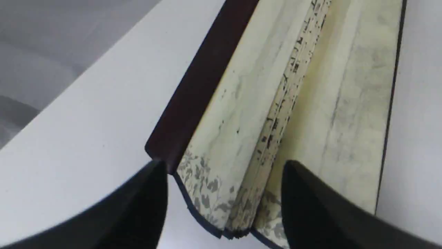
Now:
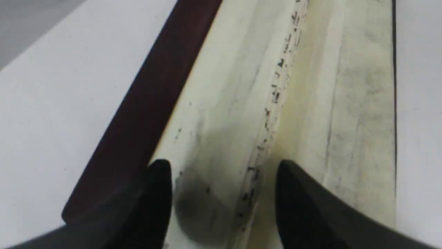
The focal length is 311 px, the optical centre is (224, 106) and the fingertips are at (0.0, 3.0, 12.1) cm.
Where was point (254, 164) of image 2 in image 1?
[272, 116]
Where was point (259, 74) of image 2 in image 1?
[281, 48]
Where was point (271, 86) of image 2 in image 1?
[290, 58]
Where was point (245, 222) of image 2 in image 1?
[264, 159]
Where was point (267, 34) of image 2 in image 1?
[291, 16]
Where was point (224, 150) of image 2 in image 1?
[249, 104]
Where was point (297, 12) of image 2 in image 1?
[317, 0]
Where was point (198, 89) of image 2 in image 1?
[239, 60]
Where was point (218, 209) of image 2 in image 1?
[243, 145]
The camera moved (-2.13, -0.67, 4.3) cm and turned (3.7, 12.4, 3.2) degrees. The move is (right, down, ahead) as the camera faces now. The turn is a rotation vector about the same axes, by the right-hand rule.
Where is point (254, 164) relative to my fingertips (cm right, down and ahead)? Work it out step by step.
Same point in image 1: (272, 116)
Lens distortion: small
Without the rotation = (272, 116) rotated by (-3.7, -12.4, -3.2) degrees = (205, 135)
Disparity in x = 205 - 254 = -49 px
Pixels from centre = 205 - 224 = -19 px
Depth = (focal length * move right - pixels from centre * move ahead) / disparity = (311 * (-2.13) - (-19) * 4.3) / (-49) = (-662.43 - (-81.7)) / (-49) = -580.73 / (-49) = 11.9 cm
Right of the camera = (x - centre x) * depth / focal length = (254 - 224) * 11.9 / 311 = 1.1 cm
Down from the camera = (y - centre y) * depth / focal length = (164 - 106) * 11.9 / 311 = 2.2 cm
From the fingertips = (right, down, depth) - fingertips = (1.1, 2.2, 11.9) - (0.0, 3.0, 12.1) = (1.1, -0.8, -0.2) cm
If I closed now, would that point be between the fingertips? yes
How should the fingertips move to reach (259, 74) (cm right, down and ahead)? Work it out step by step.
Same point in image 1: (281, 48)
Lens distortion: small
Without the rotation = (281, 48) rotated by (-3.7, -12.4, -3.2) degrees = (210, 68)
Disparity in x = 210 - 259 = -49 px
Pixels from centre = 210 - 224 = -14 px
Depth = (focal length * move right - pixels from centre * move ahead) / disparity = (311 * (-2.13) - (-14) * 4.3) / (-49) = (-662.43 - (-60.2)) / (-49) = -602.23 / (-49) = 12.3 cm
Right of the camera = (x - centre x) * depth / focal length = (259 - 224) * 12.3 / 311 = 1.4 cm
Down from the camera = (y - centre y) * depth / focal length = (74 - 106) * 12.3 / 311 = -1.3 cm
From the fingertips = (right, down, depth) - fingertips = (1.4, -1.3, 12.3) - (0.0, 3.0, 12.1) = (1.4, -4.3, 0.2) cm
If I closed now, would that point be between the fingertips? no
